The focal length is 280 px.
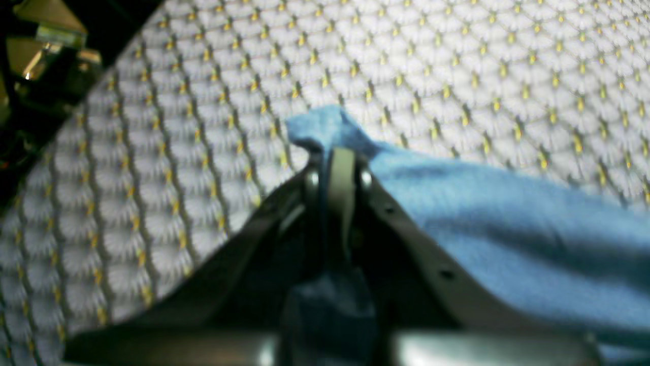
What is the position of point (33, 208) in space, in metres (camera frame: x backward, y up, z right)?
(-0.224, -0.018, -0.245)

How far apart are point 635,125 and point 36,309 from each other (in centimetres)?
46.7

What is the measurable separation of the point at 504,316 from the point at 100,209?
10.76 inches

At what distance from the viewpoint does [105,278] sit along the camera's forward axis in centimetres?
19.8

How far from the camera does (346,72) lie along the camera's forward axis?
24.1cm

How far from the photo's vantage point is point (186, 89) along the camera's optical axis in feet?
0.822

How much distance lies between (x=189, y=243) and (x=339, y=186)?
151 millimetres

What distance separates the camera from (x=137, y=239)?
20.7 centimetres

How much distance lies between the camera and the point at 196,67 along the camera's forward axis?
25.6cm

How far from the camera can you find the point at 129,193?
0.222 m

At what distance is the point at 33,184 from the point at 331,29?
294 millimetres

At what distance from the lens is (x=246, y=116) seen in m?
0.238

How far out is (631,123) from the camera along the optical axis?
21.0 cm

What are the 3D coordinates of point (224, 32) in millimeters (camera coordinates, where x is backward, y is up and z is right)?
(-264, 148, -102)

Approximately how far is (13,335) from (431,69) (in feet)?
1.222

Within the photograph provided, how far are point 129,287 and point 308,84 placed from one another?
0.208m

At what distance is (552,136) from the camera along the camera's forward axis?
210mm

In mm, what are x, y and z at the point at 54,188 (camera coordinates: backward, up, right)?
(-229, -2, -233)
